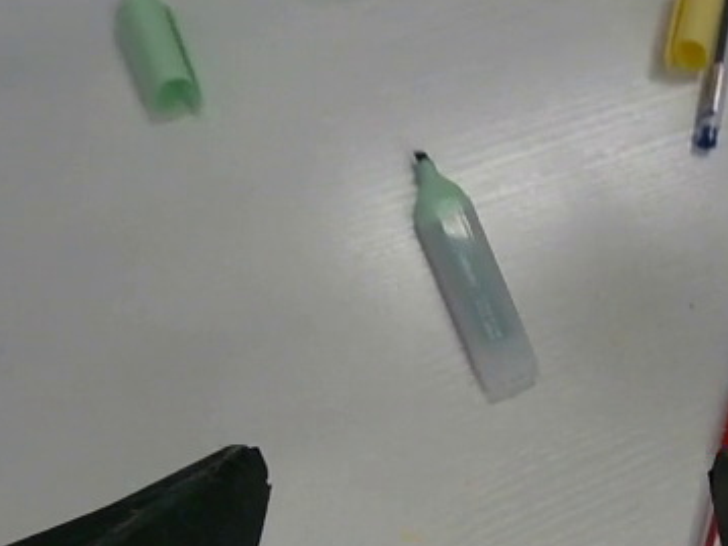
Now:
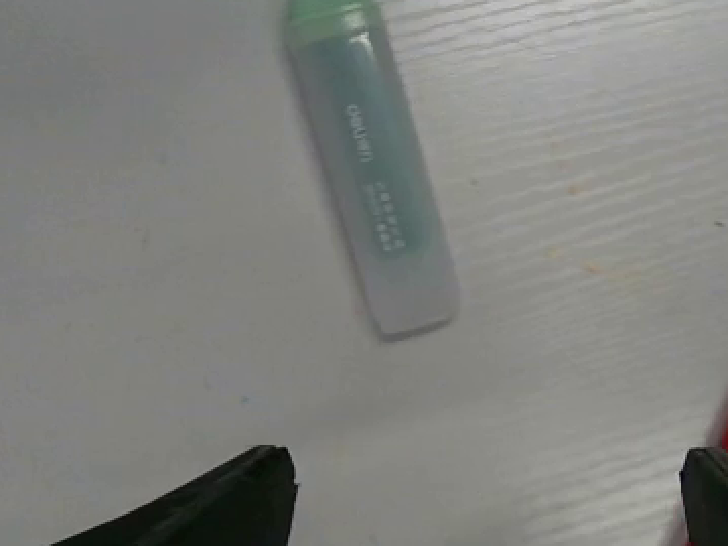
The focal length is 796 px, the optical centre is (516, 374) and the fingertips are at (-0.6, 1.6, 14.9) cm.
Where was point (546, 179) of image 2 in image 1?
[579, 290]
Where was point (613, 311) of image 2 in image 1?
[633, 368]
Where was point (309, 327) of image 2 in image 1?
[444, 397]
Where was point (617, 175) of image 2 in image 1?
[623, 283]
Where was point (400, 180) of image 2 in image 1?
[494, 296]
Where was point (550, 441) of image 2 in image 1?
[601, 457]
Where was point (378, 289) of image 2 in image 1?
[486, 366]
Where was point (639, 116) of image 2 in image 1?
[630, 246]
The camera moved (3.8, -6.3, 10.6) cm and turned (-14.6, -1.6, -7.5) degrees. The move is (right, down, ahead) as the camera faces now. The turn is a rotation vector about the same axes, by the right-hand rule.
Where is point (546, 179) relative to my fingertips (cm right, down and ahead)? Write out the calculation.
Match in image 1: (579, 290)
Lens distortion: small
With the camera's turn undone = (579, 290) rotated by (14.6, 1.6, 7.5) degrees = (631, 86)
Shift in y = 86 - 179 = -93 px
Pixels from centre = 86 - 374 = -288 px
Depth = (focal length * move down - pixels from centre * move ahead) / shift = (796 * (-6.3) - (-288) * 10.6) / (-93) = (-5014.8 - (-3052.8)) / (-93) = -1962 / (-93) = 21.1 cm
Right of the camera = (x - centre x) * depth / focal length = (546 - 516) * 21.1 / 796 = 0.8 cm
Down from the camera = (y - centre y) * depth / focal length = (179 - 374) * 21.1 / 796 = -5.2 cm
From the fingertips = (right, down, depth) - fingertips = (0.8, -5.2, 21.1) - (-0.6, 1.6, 14.9) = (1.4, -6.8, 6.2) cm
Between the fingers? no
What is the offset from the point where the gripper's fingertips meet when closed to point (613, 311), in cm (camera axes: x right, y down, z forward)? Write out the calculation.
Match in image 1: (633, 368)
Lens distortion: small
With the camera's turn undone = (633, 368) rotated by (14.6, 1.6, 7.5) degrees = (674, 178)
Shift in y = 178 - 311 = -133 px
Pixels from centre = 178 - 374 = -196 px
Depth = (focal length * move down - pixels from centre * move ahead) / shift = (796 * (-6.3) - (-196) * 10.6) / (-133) = (-5014.8 - (-2077.6)) / (-133) = -2937.2 / (-133) = 22.1 cm
Right of the camera = (x - centre x) * depth / focal length = (613 - 516) * 22.1 / 796 = 2.7 cm
Down from the camera = (y - centre y) * depth / focal length = (311 - 374) * 22.1 / 796 = -1.7 cm
From the fingertips = (right, down, depth) - fingertips = (2.7, -1.7, 22.1) - (-0.6, 1.6, 14.9) = (3.3, -3.3, 7.2) cm
Between the fingers? no
